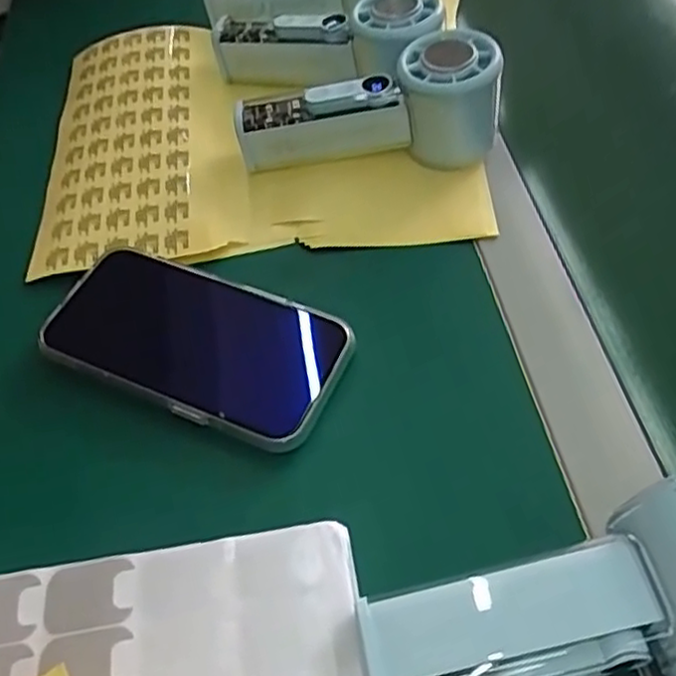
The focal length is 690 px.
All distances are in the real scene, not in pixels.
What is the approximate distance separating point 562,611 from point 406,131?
0.29m

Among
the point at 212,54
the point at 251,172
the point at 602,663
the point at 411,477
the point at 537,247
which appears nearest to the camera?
the point at 602,663

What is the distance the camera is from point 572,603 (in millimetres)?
239

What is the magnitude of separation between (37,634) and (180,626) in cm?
5.5

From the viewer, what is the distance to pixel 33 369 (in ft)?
1.13

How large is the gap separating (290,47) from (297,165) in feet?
0.30

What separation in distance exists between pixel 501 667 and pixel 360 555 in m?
0.13

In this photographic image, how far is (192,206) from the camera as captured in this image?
406 millimetres

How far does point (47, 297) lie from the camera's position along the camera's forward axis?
1.232 feet

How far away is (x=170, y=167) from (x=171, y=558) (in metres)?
0.24

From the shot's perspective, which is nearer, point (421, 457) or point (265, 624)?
point (265, 624)

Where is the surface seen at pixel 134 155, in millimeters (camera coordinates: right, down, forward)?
(-126, -113, 430)

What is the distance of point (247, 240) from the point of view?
39.8cm

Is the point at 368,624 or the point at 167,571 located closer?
the point at 368,624

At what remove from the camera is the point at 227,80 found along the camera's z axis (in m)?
0.48

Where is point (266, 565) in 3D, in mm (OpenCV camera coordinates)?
(-28, 90, 274)

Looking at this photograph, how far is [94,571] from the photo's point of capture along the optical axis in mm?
276

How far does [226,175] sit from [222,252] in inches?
2.51

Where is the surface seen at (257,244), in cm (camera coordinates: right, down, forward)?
(-4.6, -5.4, 39.8)

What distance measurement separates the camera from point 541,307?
1.994 ft

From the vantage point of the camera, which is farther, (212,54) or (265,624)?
(212,54)

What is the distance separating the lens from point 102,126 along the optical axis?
45.0cm

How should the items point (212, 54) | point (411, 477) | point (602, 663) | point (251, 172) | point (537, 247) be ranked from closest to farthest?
point (602, 663) → point (411, 477) → point (251, 172) → point (212, 54) → point (537, 247)
